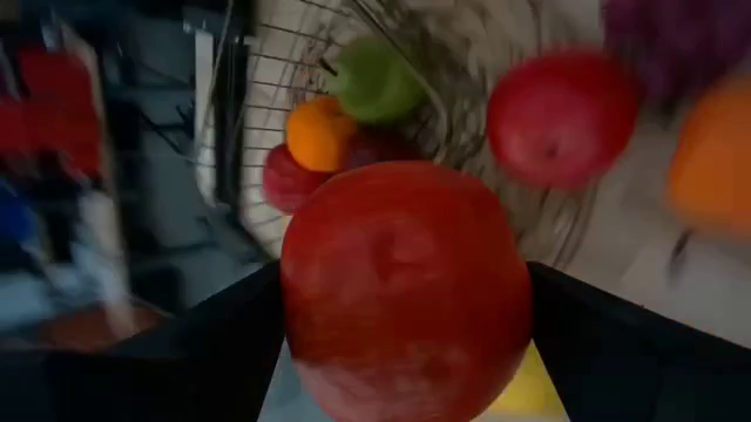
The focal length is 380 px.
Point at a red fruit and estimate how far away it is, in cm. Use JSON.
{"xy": [405, 277], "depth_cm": 7.9}
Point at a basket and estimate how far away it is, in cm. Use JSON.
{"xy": [306, 28], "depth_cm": 43.9}
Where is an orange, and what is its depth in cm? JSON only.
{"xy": [322, 129], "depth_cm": 34.6}
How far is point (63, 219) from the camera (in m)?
3.284
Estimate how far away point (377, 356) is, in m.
0.081
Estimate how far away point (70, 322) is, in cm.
355.6
